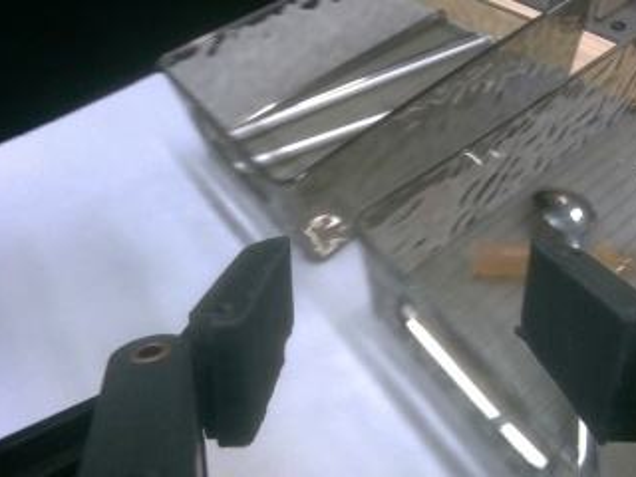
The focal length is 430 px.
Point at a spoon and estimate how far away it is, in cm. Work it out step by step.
Pixel: (567, 211)
Edges: (546, 188), (585, 231)
Apparent span = √((585 - 546)² + (231 - 188)²) = 58 px
Real span ≈ 3.5 cm
Distance = focal length · real span / apparent span = 430 · 3.5 / 58 = 25.9 cm
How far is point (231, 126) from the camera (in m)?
0.341
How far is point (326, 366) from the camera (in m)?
0.231
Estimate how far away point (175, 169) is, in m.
0.326
